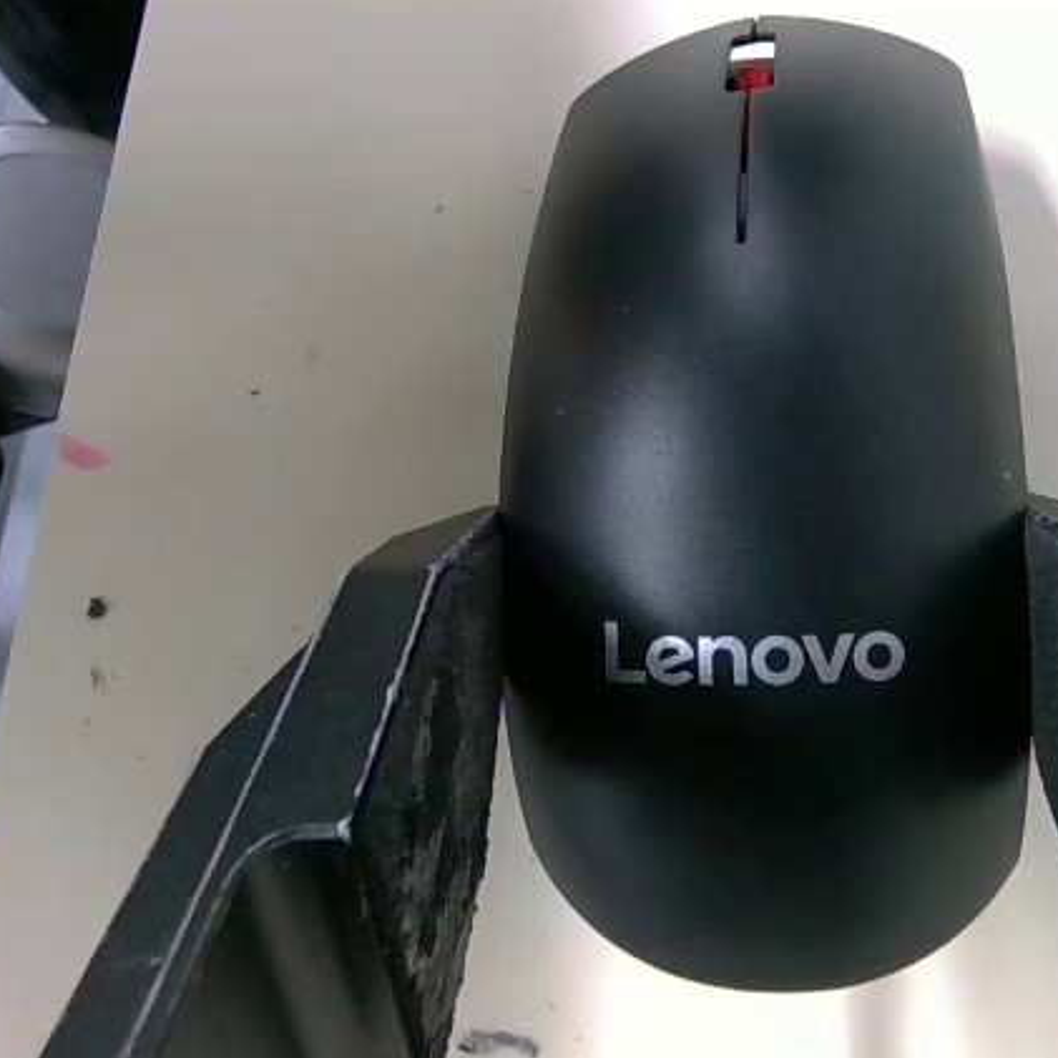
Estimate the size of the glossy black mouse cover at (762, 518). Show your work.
Physical size: about 10.0 cm
Edge pixels: (752, 24), (773, 989)
Size in the image = sqrt((773 - 752)^2 + (989 - 24)^2) = 965 px
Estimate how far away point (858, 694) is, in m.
0.081
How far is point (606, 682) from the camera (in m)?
0.085
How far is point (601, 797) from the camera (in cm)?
8.5
